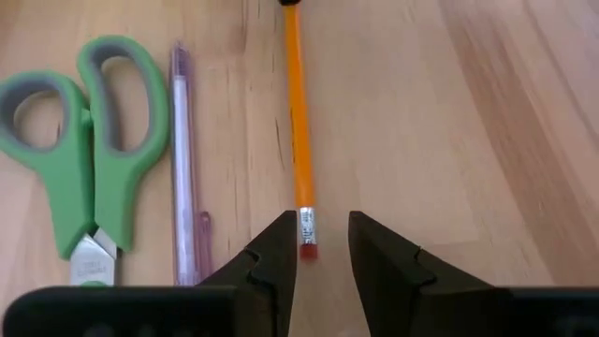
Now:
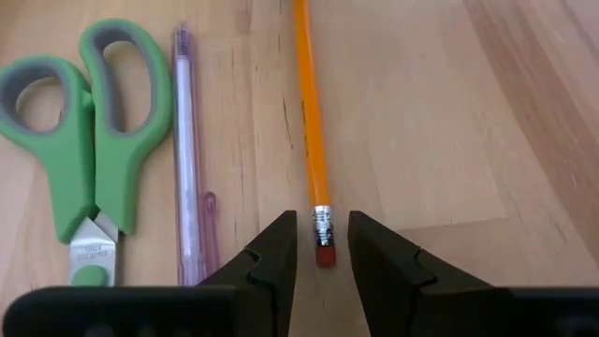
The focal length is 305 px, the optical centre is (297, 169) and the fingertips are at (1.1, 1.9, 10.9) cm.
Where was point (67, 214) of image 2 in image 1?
[68, 232]
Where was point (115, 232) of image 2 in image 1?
[114, 249]
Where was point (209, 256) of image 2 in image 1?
[203, 273]
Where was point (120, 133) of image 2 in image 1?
[118, 152]
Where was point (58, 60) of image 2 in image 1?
[57, 76]
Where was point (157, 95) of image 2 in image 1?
[155, 115]
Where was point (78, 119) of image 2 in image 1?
[77, 136]
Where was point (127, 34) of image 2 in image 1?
[125, 50]
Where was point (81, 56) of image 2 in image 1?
[80, 73]
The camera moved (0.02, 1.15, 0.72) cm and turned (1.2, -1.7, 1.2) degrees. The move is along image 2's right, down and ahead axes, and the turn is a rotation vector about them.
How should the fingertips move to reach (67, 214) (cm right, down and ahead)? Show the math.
Match in image 1: (68, 232)
Lens distortion: small
Corrected for the turn = (68, 232) rotated by (-1.2, 1.7, -1.2) degrees = (82, 242)
Parallax in y = 242 - 214 = 28 px
Pixels from centre = 242 - 169 = 73 px
Depth = (focal length * move down - pixels from centre * move ahead) / parallax = (305 * 1.15 - 73 * 0.72) / 28 = (350.75 - 52.56) / 28 = 298.19 / 28 = 10.6 cm
Right of the camera = (x - centre x) * depth / focal length = (67 - 297) * 10.6 / 305 = -8.0 cm
Down from the camera = (y - centre y) * depth / focal length = (214 - 169) * 10.6 / 305 = 1.6 cm
Offset = (right, down, depth) - fingertips = (-8.0, 1.6, 10.6) - (1.1, 1.9, 10.9) = (-9.1, -0.3, -0.3) cm
If I closed now, would that point be between the fingertips? no
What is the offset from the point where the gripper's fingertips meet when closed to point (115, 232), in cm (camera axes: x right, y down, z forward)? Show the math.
Match in image 1: (114, 249)
Lens distortion: small
Corrected for the turn = (114, 249) rotated by (-1.2, 1.7, -1.2) degrees = (127, 258)
Parallax in y = 258 - 232 = 26 px
Pixels from centre = 258 - 169 = 89 px
Depth = (focal length * move down - pixels from centre * move ahead) / parallax = (305 * 1.15 - 89 * 0.72) / 26 = (350.75 - 64.08) / 26 = 286.67 / 26 = 11.0 cm
Right of the camera = (x - centre x) * depth / focal length = (115 - 297) * 11.0 / 305 = -6.6 cm
Down from the camera = (y - centre y) * depth / focal length = (232 - 169) * 11.0 / 305 = 2.3 cm
Offset = (right, down, depth) - fingertips = (-6.6, 2.3, 11.0) - (1.1, 1.9, 10.9) = (-7.7, 0.4, 0.1) cm
If I closed now, would that point be between the fingertips? no
